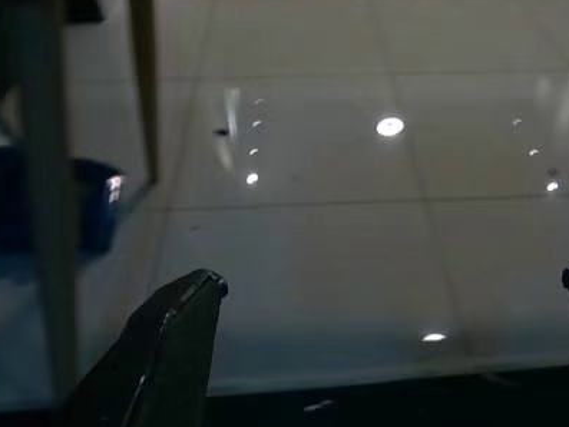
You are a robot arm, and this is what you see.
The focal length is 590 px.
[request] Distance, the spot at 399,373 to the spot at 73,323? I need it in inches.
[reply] 19.3 inches
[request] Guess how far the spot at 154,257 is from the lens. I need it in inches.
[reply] 45.6 inches
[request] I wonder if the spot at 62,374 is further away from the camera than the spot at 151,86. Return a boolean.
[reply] False
